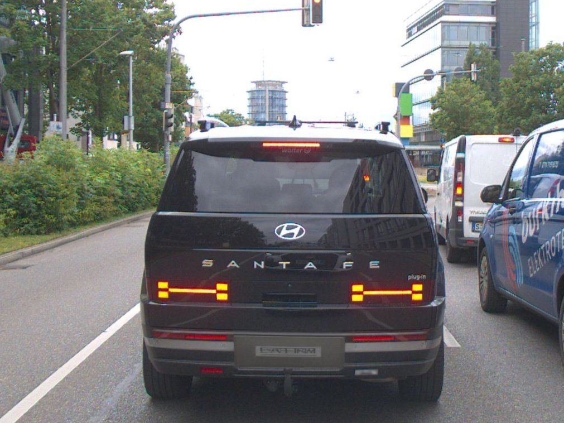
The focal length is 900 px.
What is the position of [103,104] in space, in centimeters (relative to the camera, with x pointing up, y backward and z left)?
(578, -5104, 1004)

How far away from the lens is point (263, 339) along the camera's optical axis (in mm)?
4943

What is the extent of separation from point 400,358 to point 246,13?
24350 mm

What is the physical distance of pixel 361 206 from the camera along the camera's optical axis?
4877mm

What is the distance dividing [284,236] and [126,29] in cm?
4321

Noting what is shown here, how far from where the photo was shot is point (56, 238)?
1772 cm

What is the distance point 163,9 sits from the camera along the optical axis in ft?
185

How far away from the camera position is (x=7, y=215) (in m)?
16.9

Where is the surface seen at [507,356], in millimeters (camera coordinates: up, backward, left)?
(-1104, -7190, -1804)

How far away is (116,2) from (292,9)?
76.3 ft

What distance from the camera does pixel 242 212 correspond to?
4935mm

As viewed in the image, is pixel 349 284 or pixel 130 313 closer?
pixel 349 284

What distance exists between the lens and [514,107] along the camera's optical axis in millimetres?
65553

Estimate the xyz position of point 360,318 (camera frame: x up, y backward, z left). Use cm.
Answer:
(-55, -488, -42)

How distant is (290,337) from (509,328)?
412 cm

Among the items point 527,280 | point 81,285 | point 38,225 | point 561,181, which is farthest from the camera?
point 38,225

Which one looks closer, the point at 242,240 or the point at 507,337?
the point at 242,240

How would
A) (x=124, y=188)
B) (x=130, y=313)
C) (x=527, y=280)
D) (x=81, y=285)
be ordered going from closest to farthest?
1. (x=527, y=280)
2. (x=130, y=313)
3. (x=81, y=285)
4. (x=124, y=188)

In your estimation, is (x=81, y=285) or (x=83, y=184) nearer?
(x=81, y=285)

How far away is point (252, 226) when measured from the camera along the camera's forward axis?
16.4 ft

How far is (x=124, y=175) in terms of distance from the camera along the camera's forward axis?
918 inches

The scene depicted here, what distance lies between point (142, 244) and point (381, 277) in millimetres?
13030

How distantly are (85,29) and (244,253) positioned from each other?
3894 cm
